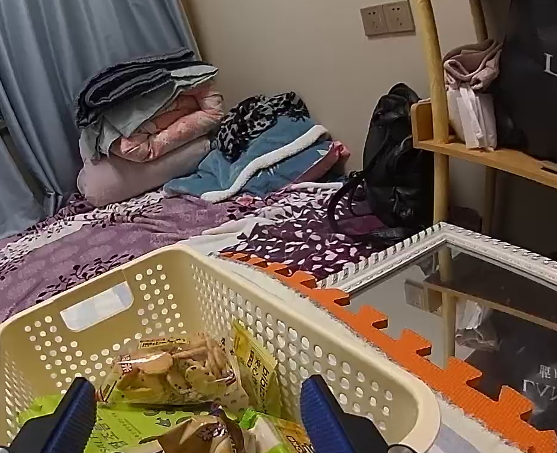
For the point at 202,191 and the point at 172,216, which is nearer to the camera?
the point at 172,216

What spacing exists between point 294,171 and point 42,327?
967 mm

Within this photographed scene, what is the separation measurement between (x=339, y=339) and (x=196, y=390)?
10.8cm

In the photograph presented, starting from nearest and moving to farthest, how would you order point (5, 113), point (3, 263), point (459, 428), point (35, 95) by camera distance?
point (459, 428) → point (3, 263) → point (5, 113) → point (35, 95)

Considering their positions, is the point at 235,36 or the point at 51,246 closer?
the point at 51,246

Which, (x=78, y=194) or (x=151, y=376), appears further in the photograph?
(x=78, y=194)

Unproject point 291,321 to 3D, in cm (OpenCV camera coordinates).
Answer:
(0.8, 5.4, 20.9)

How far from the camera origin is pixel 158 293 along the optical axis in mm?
331

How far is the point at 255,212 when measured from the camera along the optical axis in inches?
39.25

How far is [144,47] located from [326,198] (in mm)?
1255

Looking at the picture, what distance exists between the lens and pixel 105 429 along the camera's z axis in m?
0.183

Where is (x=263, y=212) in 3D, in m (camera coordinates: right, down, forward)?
(-0.038, -0.035, 0.951)

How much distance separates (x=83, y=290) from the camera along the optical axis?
28.9 cm

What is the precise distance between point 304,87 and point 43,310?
1.168 m

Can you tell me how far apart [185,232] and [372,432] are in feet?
2.844

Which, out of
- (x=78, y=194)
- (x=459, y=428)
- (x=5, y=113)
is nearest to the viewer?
(x=459, y=428)

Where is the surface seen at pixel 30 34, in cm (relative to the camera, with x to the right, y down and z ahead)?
(-99.6, -90.2, 119.1)

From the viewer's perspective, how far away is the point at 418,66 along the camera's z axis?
842 mm

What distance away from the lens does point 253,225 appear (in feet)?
2.910

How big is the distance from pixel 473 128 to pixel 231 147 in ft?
2.748

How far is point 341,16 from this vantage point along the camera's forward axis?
3.185 feet

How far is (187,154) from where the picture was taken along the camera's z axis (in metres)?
1.362

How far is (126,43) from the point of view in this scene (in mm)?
1526
